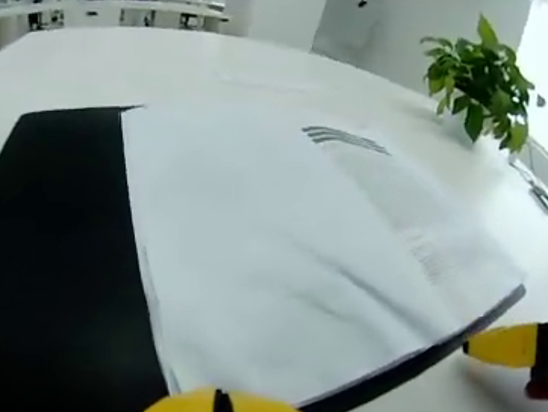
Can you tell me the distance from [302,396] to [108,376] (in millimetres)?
83

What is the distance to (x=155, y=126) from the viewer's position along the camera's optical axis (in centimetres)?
27.6

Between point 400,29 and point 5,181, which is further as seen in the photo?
point 400,29

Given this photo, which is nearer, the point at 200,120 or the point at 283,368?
the point at 283,368

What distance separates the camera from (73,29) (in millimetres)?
693

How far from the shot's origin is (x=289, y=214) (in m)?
0.221

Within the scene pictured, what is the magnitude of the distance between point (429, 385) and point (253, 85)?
1.501ft

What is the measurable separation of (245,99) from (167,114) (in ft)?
0.451

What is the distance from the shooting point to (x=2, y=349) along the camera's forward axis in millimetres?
89

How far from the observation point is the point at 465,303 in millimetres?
202

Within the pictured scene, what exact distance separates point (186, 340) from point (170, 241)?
62 millimetres

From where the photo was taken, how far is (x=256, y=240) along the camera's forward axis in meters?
0.190

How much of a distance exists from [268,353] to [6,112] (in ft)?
1.132

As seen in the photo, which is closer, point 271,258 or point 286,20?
point 271,258

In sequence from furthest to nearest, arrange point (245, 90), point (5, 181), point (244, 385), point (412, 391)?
point (245, 90), point (5, 181), point (412, 391), point (244, 385)

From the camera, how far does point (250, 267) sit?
171mm

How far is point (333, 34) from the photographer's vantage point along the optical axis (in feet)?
10.541

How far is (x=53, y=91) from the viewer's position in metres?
0.303

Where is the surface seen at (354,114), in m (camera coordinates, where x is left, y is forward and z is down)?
(-0.144, 0.530, -0.160)

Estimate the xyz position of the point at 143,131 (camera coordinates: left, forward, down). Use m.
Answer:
(0.115, 0.265, -0.070)

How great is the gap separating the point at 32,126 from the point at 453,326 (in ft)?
1.257

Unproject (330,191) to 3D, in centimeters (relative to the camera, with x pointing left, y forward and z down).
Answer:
(-4.7, 26.1, -1.2)

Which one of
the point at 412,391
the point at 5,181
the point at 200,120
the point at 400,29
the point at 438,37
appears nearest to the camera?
the point at 412,391
